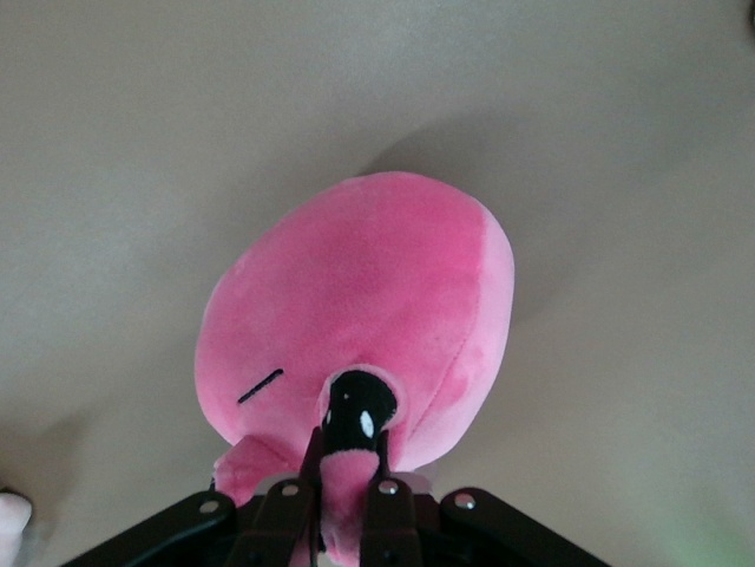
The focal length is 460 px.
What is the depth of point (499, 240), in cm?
21.1
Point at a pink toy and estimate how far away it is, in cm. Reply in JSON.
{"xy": [358, 324], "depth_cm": 17.1}
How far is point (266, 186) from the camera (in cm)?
30.3
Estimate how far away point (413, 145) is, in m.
0.29
